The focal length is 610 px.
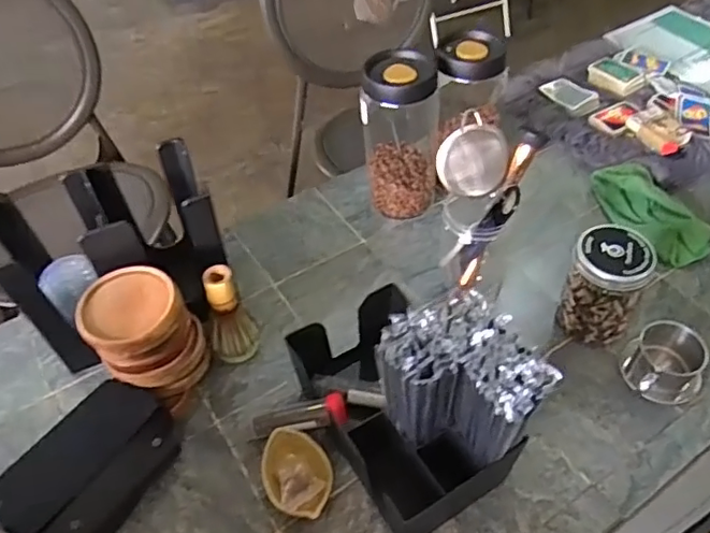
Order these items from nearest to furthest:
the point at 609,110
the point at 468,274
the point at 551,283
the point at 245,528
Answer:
1. the point at 245,528
2. the point at 468,274
3. the point at 551,283
4. the point at 609,110

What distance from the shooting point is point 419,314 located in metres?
0.53

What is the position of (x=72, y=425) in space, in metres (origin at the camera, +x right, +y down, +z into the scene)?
(-0.317, 0.178, 0.700)

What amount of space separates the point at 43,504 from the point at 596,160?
0.91m

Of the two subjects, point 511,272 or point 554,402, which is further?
point 511,272

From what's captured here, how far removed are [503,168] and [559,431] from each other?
0.32 metres

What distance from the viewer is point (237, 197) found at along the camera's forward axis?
245.2cm

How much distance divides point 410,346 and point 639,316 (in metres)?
0.44

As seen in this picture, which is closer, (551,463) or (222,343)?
(551,463)

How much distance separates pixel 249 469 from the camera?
2.214 feet

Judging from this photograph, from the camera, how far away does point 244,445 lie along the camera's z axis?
696 mm

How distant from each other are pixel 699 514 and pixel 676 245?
17.05 inches

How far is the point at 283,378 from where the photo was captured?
751 millimetres

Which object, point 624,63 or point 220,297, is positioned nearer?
point 220,297

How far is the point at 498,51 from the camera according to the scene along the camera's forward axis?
32.36 inches

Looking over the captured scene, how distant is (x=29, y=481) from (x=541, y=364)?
0.54 metres

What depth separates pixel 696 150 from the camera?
3.209 ft

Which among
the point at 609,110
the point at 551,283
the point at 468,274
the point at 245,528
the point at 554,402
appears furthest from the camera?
the point at 609,110

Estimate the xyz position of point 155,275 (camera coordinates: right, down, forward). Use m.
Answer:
(-0.215, 0.010, 0.666)

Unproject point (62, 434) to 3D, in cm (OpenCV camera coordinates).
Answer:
(-32.3, 18.6, 68.9)

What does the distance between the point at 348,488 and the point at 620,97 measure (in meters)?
0.85

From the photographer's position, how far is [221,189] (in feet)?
8.04

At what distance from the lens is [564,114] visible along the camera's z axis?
104.4cm
